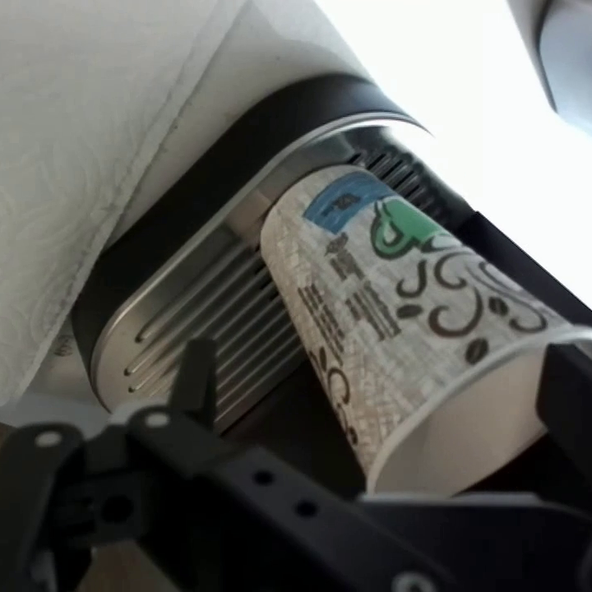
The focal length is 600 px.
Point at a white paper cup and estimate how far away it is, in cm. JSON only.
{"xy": [428, 335], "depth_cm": 17.8}
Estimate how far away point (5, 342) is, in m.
0.271
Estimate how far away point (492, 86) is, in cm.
30.5
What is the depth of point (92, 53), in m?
0.209
